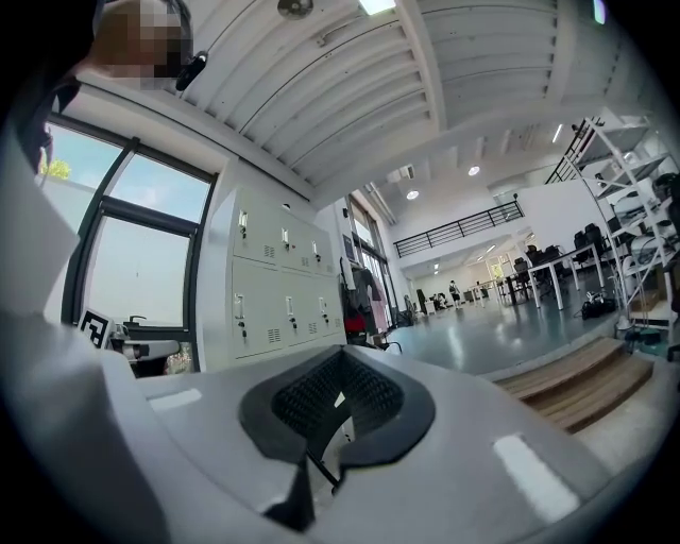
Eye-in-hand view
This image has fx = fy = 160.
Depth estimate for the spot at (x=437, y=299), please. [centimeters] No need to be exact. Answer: Looks like 606cm.
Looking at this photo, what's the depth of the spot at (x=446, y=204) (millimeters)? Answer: The depth is 5467mm.
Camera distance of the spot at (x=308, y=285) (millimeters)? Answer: Around 1045mm.
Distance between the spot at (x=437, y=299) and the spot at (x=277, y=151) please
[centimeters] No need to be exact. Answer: About 700cm, straight-line.
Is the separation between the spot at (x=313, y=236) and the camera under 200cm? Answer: yes
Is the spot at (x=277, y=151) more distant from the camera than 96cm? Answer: yes
